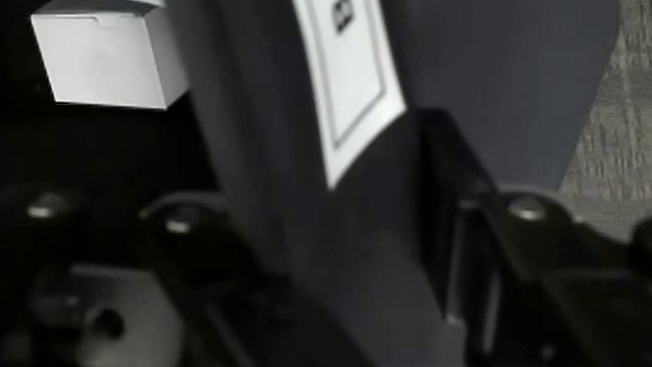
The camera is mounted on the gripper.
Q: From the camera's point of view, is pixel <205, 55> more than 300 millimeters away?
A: nope
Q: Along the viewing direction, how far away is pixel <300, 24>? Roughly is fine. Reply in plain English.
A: It's 126 millimeters away.
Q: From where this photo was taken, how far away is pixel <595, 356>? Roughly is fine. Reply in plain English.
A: Estimated at 98 millimeters.
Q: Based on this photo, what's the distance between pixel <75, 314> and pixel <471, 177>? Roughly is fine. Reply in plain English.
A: About 66 millimeters, straight-line.
